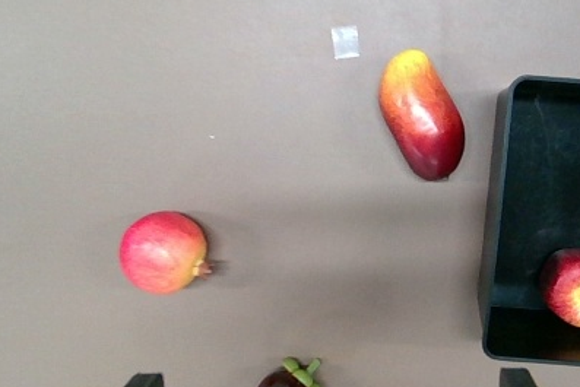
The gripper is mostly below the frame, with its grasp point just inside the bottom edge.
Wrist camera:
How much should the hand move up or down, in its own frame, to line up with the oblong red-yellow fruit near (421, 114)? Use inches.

Shift 3 inches up.

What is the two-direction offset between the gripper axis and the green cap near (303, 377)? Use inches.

Shift 2 inches left and 7 inches down.

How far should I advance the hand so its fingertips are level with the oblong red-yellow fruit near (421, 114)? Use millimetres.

About 348 millimetres, forward only.

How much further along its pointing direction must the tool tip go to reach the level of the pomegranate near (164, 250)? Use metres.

Approximately 0.35 metres.

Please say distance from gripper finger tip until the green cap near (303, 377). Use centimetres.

It measures 43 centimetres.

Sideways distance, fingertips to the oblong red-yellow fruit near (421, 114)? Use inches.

I'd say 2 inches right.

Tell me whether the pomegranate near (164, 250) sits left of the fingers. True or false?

True.

